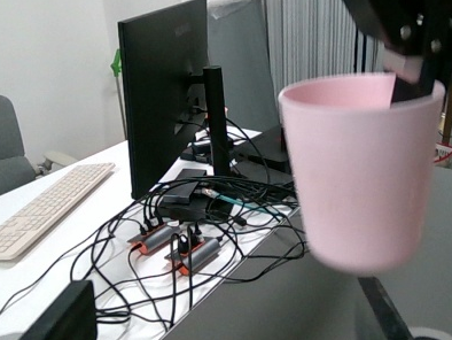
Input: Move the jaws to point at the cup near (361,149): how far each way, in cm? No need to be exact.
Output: right 7 centimeters, up 5 centimeters
